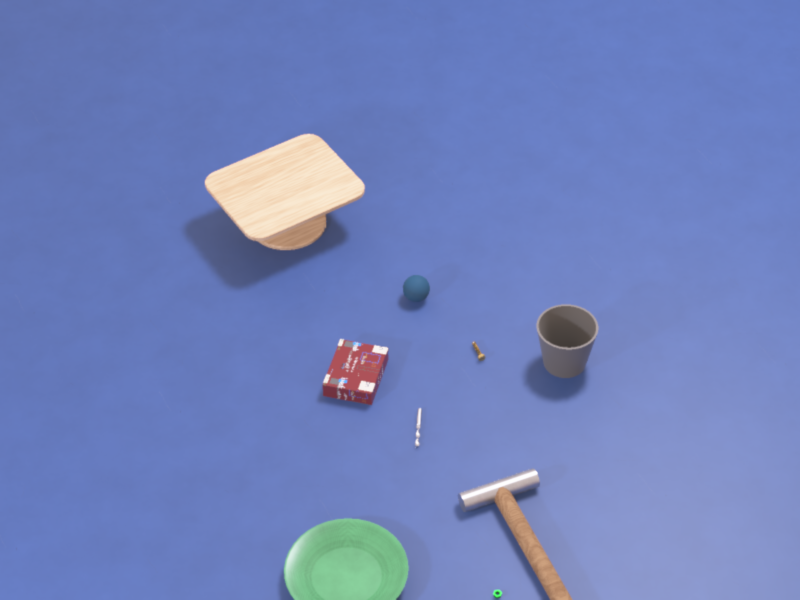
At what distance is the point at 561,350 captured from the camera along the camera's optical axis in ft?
8.193

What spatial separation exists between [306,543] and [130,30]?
118.9cm

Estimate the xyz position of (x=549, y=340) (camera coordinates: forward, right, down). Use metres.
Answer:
(2.577, 0.217, 0.059)

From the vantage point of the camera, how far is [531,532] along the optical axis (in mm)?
2337

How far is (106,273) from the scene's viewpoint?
2.720 m

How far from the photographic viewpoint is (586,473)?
2434 millimetres

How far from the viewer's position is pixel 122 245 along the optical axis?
2762 millimetres

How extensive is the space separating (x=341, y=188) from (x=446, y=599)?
719mm

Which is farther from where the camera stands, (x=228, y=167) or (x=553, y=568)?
(x=228, y=167)

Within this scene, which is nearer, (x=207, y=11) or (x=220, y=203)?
(x=220, y=203)

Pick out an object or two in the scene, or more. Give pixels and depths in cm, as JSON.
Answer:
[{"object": "ball", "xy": [416, 288], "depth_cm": 263.7}, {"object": "box", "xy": [355, 372], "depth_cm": 253.5}]

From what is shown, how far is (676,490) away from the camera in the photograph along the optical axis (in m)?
2.411

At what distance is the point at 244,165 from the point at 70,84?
45.7cm

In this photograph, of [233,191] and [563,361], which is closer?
[563,361]

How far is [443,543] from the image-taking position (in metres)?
2.355

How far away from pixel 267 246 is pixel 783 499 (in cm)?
88.0

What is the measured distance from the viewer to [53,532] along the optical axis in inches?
93.63

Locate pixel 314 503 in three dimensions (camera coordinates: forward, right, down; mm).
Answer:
(2405, -116, 276)
